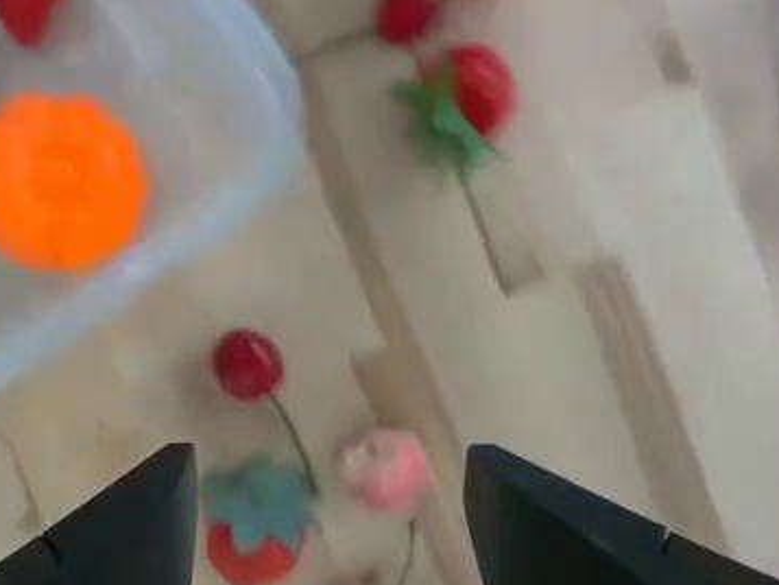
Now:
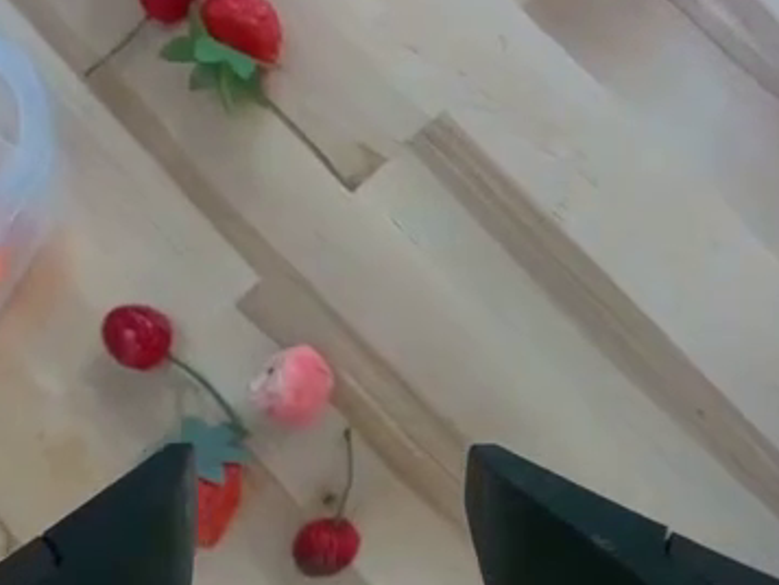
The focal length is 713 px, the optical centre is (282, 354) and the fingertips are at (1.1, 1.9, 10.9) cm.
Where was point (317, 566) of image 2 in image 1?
out of view
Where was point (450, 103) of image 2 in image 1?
[629, 249]
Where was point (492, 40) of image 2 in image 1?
[688, 202]
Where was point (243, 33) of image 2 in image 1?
[482, 107]
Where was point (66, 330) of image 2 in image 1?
[166, 321]
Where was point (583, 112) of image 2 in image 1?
[741, 305]
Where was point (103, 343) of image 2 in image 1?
[211, 359]
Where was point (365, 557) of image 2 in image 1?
out of view
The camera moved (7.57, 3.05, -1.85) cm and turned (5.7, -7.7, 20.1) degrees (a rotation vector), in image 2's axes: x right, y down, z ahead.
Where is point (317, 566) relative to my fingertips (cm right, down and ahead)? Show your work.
Match in image 1: out of view, so can't triangulate
Depth by eye ≈ 23.6 cm
Right of the camera = (x - centre x) * depth / focal length = (317 - 282) * 23.6 / 713 = 1.2 cm
Down from the camera = (y - centre y) * depth / focal length = (566 - 354) * 23.6 / 713 = 7.0 cm
Offset = (right, down, depth) - fingertips = (1.2, 7.0, 23.6) - (1.1, 1.9, 10.9) = (0.1, 5.1, 12.7) cm
Would closing now pinch that exact spot? no
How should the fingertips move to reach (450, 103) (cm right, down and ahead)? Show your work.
Match in image 1: (629, 249)
Lens distortion: small
Corrected for the turn = (629, 249) rotated by (-5.7, 7.7, -20.1) degrees = (697, 178)
Shift in x = 697 - 450 = 247 px
Pixels from centre = 697 - 282 = 415 px
Depth = (focal length * move right - pixels from centre * move ahead) / shift = (713 * 7.57 - 415 * (-1.85)) / 247 = (5397.41 - (-767.75)) / 247 = 6165.16 / 247 = 25.0 cm
Right of the camera = (x - centre x) * depth / focal length = (450 - 282) * 25.0 / 713 = 5.9 cm
Down from the camera = (y - centre y) * depth / focal length = (103 - 354) * 25.0 / 713 = -8.8 cm
Offset = (right, down, depth) - fingertips = (5.9, -8.8, 25.0) - (1.1, 1.9, 10.9) = (4.8, -10.7, 14.1) cm
Would closing now pinch that exact spot? no
